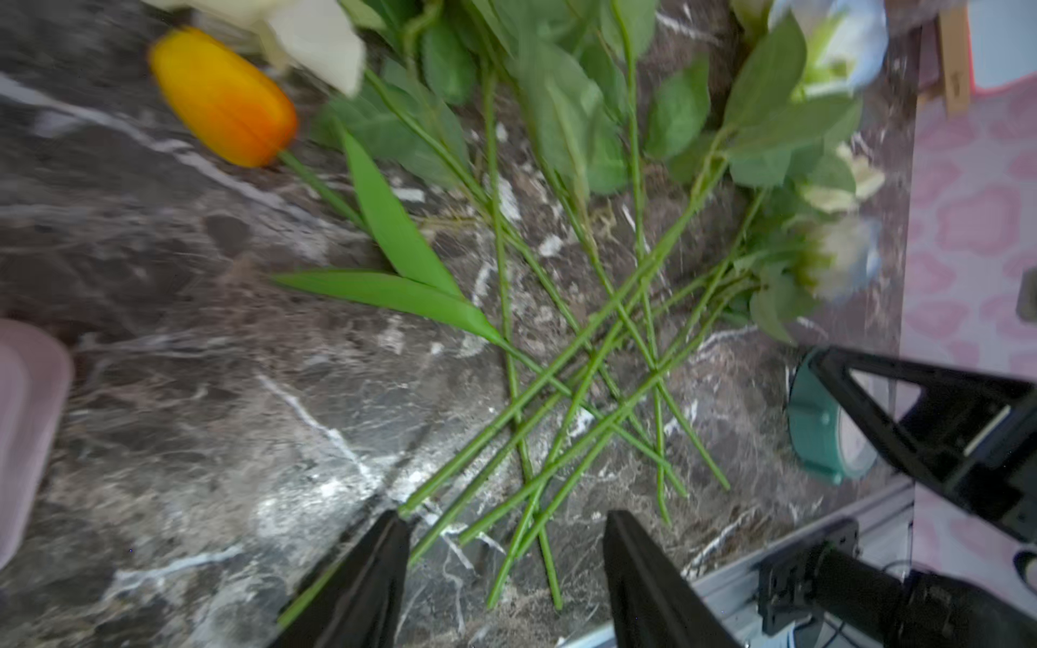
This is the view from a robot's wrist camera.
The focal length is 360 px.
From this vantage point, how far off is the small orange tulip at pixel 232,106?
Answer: Its depth is about 0.131 meters.
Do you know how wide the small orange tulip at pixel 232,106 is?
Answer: I'd put it at 0.031 meters.
